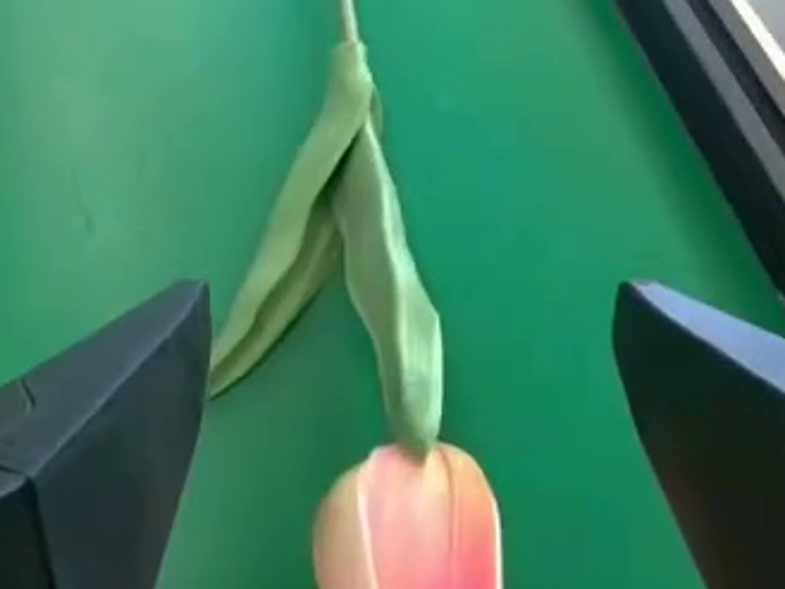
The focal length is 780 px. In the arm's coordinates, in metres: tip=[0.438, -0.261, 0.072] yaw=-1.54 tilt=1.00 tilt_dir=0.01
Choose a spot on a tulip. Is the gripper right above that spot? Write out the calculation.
Tulip: at (406, 528)
Spot straight below the gripper: (411, 410)
Error right in the image ~ -0.002 m
Error up in the image ~ -0.019 m
Image right, in the arm's axes = (cos(yaw), sin(yaw)) = (cos(-1.54), sin(-1.54)) = (0.031, -1.000)
Image up, in the arm's axes = (-sin(yaw), cos(yaw)) = (1.000, 0.031)
Move = error right * image right + error up * image up = -0.002 * (0.031, -1.000) + (-0.019) * (1.000, 0.031) = (-0.019, 0.001) m
Goal = tip + move = (0.438, -0.261) + (-0.019, 0.001) = (0.419, -0.260) m
Distance to move = sqrt((-0.019)**2 + 0.001**2) = 0.019 m
Lined up (within 0.02 m)? 0.019 < 0.02, so yes
